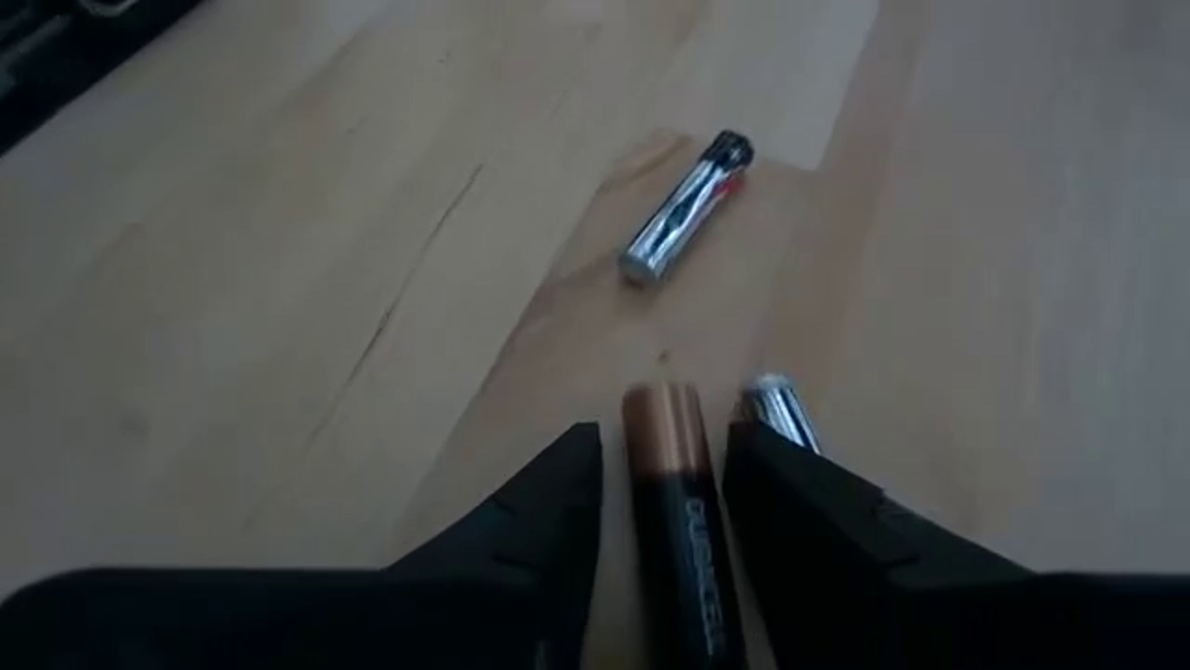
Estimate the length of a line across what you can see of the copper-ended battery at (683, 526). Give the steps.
True size ~ 1.3 cm
Edge pixels: (636, 534), (722, 521)
Size in pixels = sqrt((722 - 636)**2 + (534 - 521)**2) = 87 px
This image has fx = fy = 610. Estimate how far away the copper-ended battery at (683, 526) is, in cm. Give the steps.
Distance = focal length * true size / size in pixels = 610 * 1.3 / 87 = 9.1 cm
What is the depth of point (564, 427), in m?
0.112
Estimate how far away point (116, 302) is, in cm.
12.9
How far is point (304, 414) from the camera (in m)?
0.115
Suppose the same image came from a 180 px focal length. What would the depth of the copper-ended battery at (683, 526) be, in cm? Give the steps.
Distance = focal length * true size / size in pixels = 180 * 1.3 / 87 = 2.7 cm
